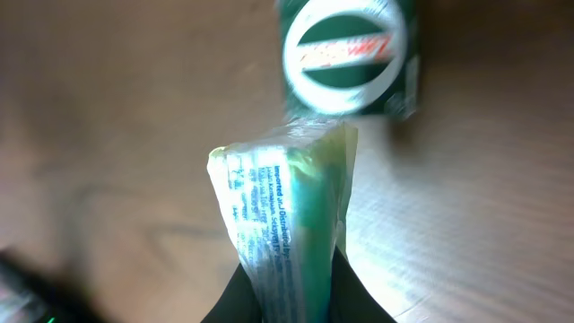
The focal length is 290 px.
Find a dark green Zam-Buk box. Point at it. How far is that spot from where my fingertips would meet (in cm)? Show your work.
Where the fingertips would meet: pixel (283, 267), depth ≈ 9.5 cm
Dark green Zam-Buk box: pixel (350, 41), depth ≈ 13.2 cm
Forward = object depth − fingertip depth = 13.2 − 9.5 = 3.7 cm
Right of the fingertips ≈ 3.0 cm
Down from the fingertips ≈ -8.9 cm
Total distance = √(forward² + right² + down²) = √(3.7² + 3.0² + (-8.9)²) = 10.1 cm
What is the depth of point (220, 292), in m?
0.25
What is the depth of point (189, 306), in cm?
27.1
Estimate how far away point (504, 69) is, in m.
0.13
